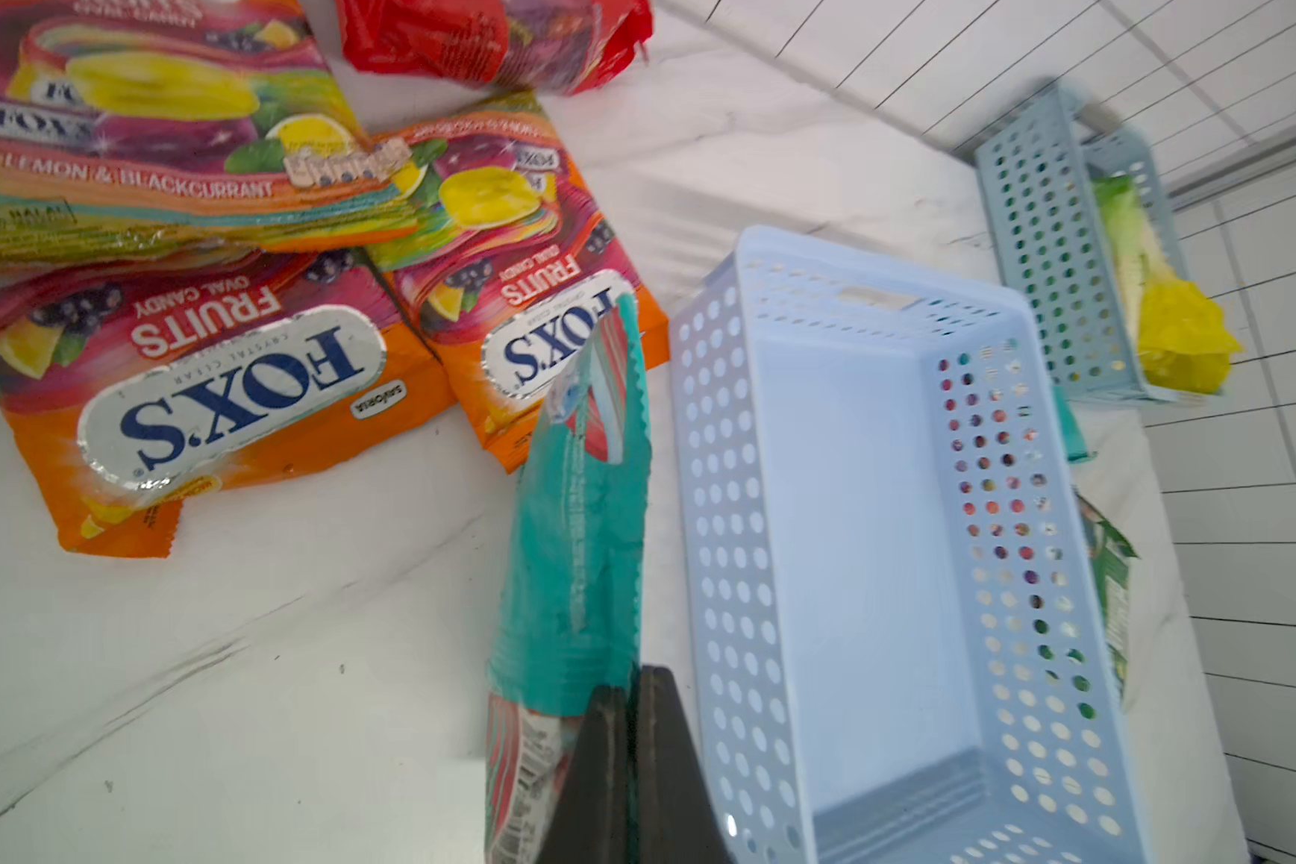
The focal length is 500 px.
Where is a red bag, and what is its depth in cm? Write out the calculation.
Location: (547, 29)
Opposite edges: (342, 30), (651, 30)
Size in the image = 651 − 342 = 309 px
True size ≈ 15.5 cm
Distance = focal length × true size / size in the image = 500 × 15.5 / 309 = 25.1 cm
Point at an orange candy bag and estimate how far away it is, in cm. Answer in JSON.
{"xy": [179, 377], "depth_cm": 17.1}
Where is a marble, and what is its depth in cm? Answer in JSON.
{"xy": [224, 703], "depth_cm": 18.6}
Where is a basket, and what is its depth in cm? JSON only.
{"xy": [910, 712], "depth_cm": 33.9}
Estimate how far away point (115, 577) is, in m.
0.18
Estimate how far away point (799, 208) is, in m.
0.39
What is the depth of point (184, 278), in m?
0.18
